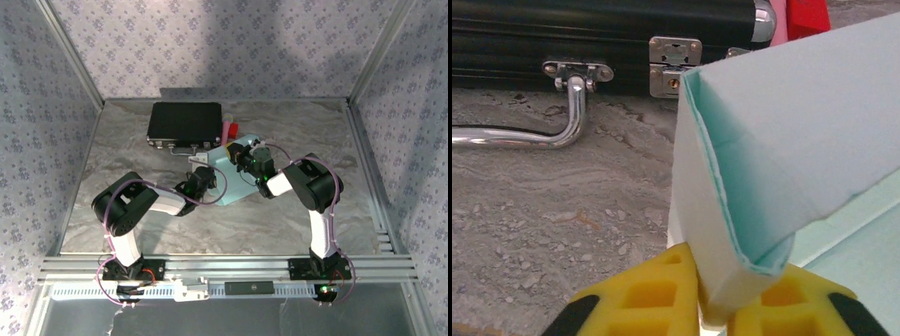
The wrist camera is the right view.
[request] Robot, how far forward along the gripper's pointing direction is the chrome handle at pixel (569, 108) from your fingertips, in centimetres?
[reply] 8.1 cm
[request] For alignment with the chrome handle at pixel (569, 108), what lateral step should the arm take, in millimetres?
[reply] left: 73 mm
